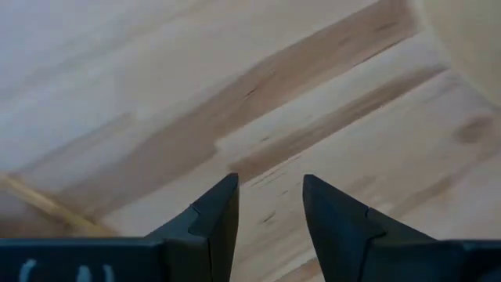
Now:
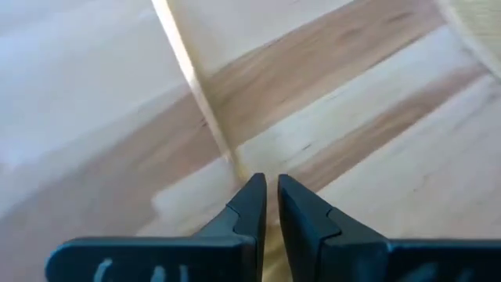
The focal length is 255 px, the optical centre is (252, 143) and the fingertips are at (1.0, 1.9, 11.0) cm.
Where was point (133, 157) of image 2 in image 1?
[204, 117]
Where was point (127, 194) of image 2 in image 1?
[201, 139]
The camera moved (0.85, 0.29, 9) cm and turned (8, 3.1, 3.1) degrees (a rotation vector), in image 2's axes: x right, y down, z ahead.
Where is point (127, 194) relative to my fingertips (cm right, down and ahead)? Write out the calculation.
Same point in image 1: (201, 139)
Lens distortion: small
With the camera's turn undone = (201, 139) rotated by (-8, -3.1, -3.1) degrees = (187, 178)
Shift in x = 187 - 127 = 60 px
Pixels from centre = 187 - 252 = -65 px
Depth = (focal length * move right - pixels from centre * move ahead) / shift = (255 * 0.85 - (-65) * 9) / 60 = (216.75 - (-585)) / 60 = 801.75 / 60 = 13.4 cm
Right of the camera = (x - centre x) * depth / focal length = (127 - 252) * 13.4 / 255 = -6.6 cm
Down from the camera = (y - centre y) * depth / focal length = (194 - 143) * 13.4 / 255 = 2.7 cm
Offset = (right, down, depth) - fingertips = (-6.6, 2.7, 13.4) - (1.0, 1.9, 11.0) = (-7.6, 0.8, 2.4) cm
Between the fingers? no
